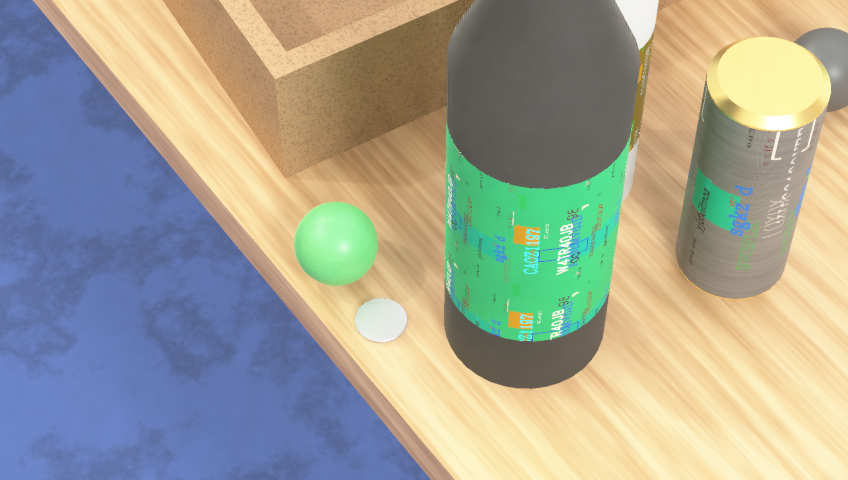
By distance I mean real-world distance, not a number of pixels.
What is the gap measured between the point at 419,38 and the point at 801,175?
0.20 meters

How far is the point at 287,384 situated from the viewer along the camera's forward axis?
1819 millimetres

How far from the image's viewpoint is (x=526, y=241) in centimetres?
77.4

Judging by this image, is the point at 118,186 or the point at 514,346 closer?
the point at 514,346

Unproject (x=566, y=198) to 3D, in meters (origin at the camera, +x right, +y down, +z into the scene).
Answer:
(0.057, -0.017, 0.752)

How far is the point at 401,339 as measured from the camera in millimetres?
882

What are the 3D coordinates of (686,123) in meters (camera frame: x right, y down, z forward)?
(0.134, -0.060, 0.960)

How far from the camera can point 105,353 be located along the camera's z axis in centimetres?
184.1

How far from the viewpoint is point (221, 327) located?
185.9 cm

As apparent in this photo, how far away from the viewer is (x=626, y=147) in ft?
2.49

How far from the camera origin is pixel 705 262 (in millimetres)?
875

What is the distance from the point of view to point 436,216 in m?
0.93

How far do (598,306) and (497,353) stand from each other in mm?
50

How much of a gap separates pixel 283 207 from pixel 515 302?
0.545ft

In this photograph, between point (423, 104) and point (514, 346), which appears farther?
point (423, 104)

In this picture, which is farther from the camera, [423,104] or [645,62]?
[423,104]

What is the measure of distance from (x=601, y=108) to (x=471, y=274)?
123mm
